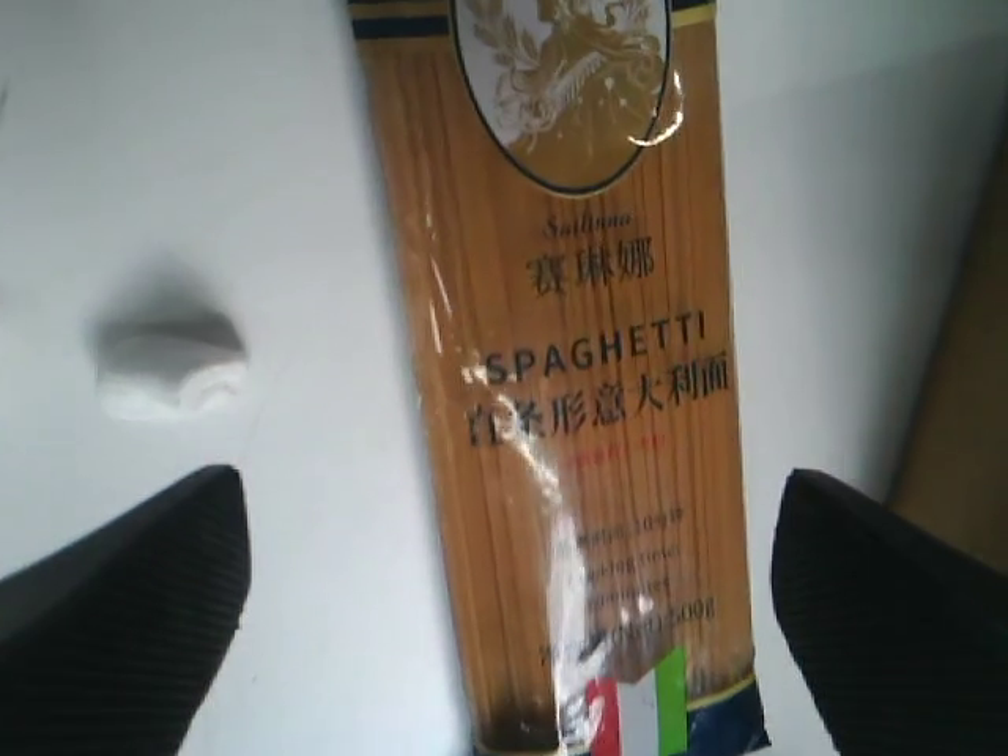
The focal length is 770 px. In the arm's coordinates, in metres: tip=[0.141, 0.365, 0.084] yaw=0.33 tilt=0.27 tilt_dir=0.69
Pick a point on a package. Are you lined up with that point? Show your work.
Package: pixel (575, 363)
Where the gripper would land: (420, 391)
Offset right in the image ≈ 0.040 m
Offset up in the image ≈ 0.008 m
Image right, in the arm's axes = (cos(yaw), sin(yaw)) = (cos(0.33), sin(0.33)) = (0.946, 0.324)
Image up, in the arm's axes = (-sin(yaw), cos(yaw)) = (-0.324, 0.946)
Move = offset right * image right + offset up * image up = 0.040 * (0.946, 0.324) + 0.008 * (-0.324, 0.946) = (0.035, 0.021) m
Goal = tip + move = (0.141, 0.365) + (0.035, 0.021) = (0.176, 0.386) m
Length of the move = sqrt(0.035^2 + 0.021^2) = 0.041 m
Lined up (within 0.02 m)? 0.041 >= 0.02, so no
